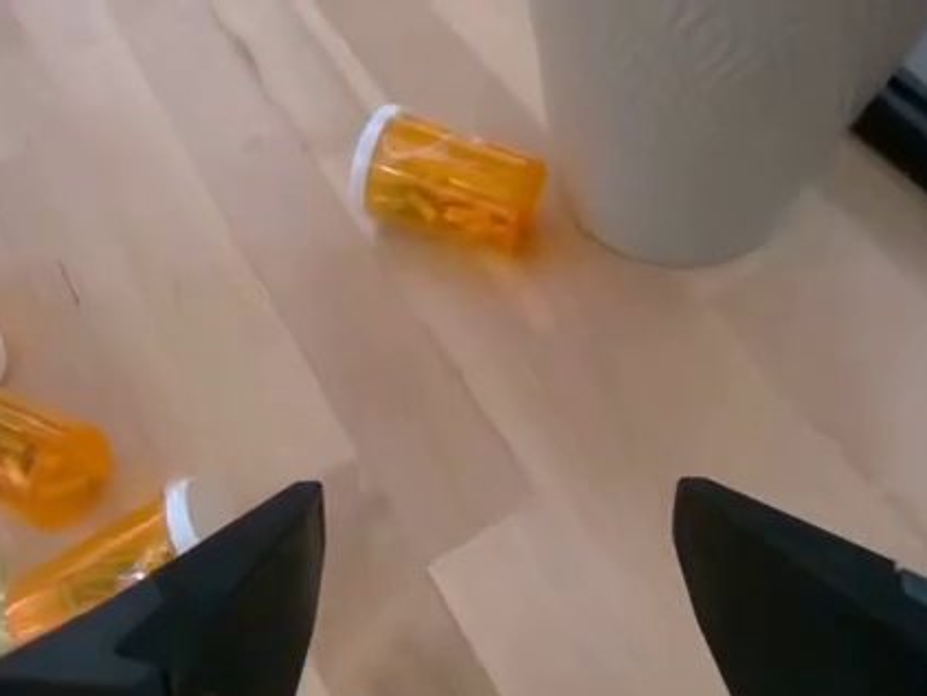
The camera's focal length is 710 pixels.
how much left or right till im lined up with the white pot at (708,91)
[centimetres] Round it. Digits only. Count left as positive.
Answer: -6
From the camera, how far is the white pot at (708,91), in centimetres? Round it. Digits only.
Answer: 19
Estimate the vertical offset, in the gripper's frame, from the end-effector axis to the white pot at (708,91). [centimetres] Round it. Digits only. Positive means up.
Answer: 7
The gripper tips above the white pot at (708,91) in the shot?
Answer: no
